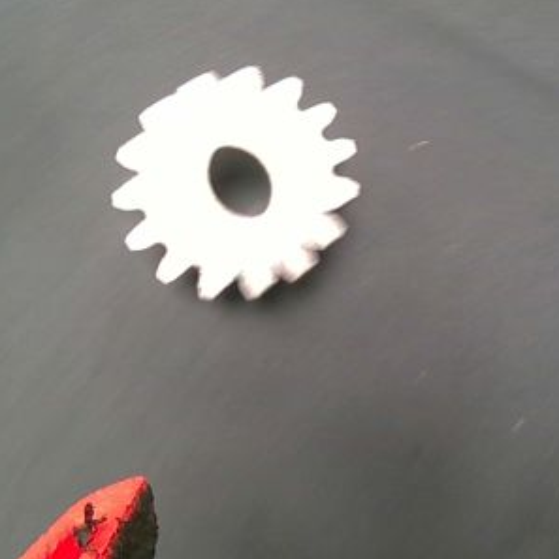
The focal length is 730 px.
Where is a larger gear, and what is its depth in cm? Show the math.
Location: (211, 115)
Edge pixels: (159, 101), (313, 264)
Size in pixels = sqrt((313 - 159)**2 + (264 - 101)**2) = 224 px
Actual size ~ 4.4 cm
Distance = focal length * actual size / size in pixels = 730 * 4.4 / 224 = 14.3 cm
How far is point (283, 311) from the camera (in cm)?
16.6
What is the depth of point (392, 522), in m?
0.169
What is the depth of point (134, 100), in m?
0.161
